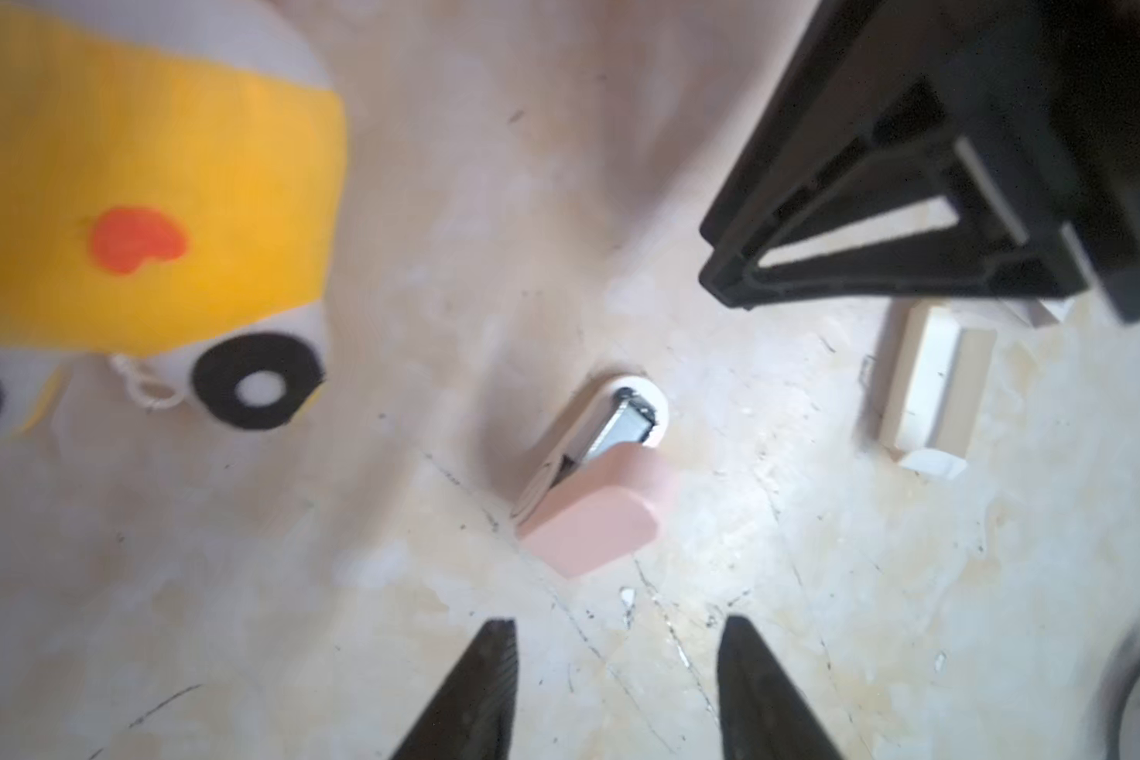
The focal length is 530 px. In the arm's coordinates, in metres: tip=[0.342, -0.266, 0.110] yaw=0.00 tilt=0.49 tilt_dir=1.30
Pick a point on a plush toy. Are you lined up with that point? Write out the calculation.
Plush toy: at (107, 133)
Where the gripper would land: (584, 548)
Offset right in the image ≈ -0.094 m
Offset up in the image ≈ 0.090 m
Image right, in the arm's axes = (cos(yaw), sin(yaw)) = (cos(0.00), sin(0.00)) = (1.000, 0.000)
Image up, in the arm's axes = (-sin(yaw), cos(yaw)) = (0.000, 1.000)
Move = offset right · image right + offset up · image up = -0.094 · (1.000, 0.000) + 0.090 · (0.000, 1.000) = (-0.094, 0.090) m
Goal = tip + move = (0.342, -0.266) + (-0.094, 0.090) = (0.248, -0.176) m
Length of the move = √((-0.094)² + 0.090²) = 0.130 m
Lined up (within 0.02 m)? 0.130 ≥ 0.02, so no
